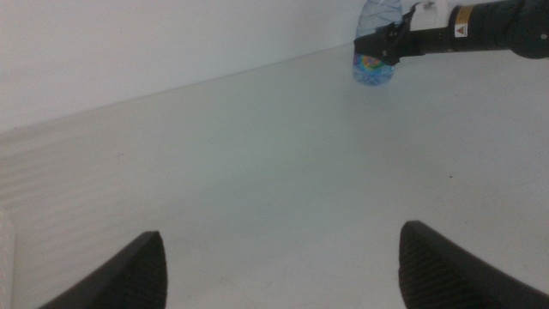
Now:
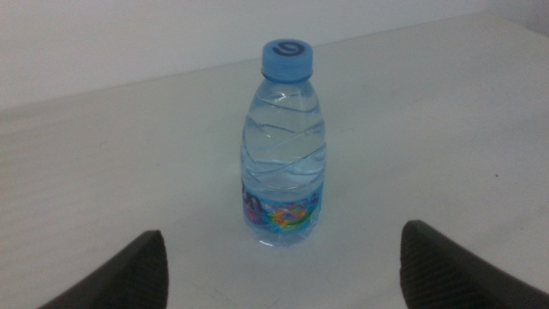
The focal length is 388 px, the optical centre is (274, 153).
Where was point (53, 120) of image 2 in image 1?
[75, 135]
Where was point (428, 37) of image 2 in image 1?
hidden
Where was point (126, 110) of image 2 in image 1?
[138, 124]
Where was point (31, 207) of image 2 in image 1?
[67, 214]
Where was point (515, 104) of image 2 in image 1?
[475, 110]
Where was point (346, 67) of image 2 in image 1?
[330, 76]
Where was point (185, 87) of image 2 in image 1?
[188, 100]
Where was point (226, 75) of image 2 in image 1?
[223, 87]
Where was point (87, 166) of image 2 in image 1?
[109, 178]
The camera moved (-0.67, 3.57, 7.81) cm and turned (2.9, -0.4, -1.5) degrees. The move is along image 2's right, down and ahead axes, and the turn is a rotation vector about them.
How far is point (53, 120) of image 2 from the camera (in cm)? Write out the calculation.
Match in image 1: (75, 135)
Lens distortion: small
With the camera's turn undone = (75, 135) rotated by (-2.9, 0.4, 1.5) degrees = (79, 150)
Parallax in y = 150 − 120 = 30 px
Pixels from centre = 150 − 153 = -3 px
Depth = (focal length × move down − pixels from centre × move ahead) ÷ parallax = (388 × 3.57 − (-3) × 7.81) ÷ 30 = (1385.16 − (-23.43)) ÷ 30 = 1408.59 ÷ 30 = 47.0 cm
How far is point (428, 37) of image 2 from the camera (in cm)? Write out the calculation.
Match in image 1: hidden, so can't triangulate
Depth by eye ≈ 67.5 cm
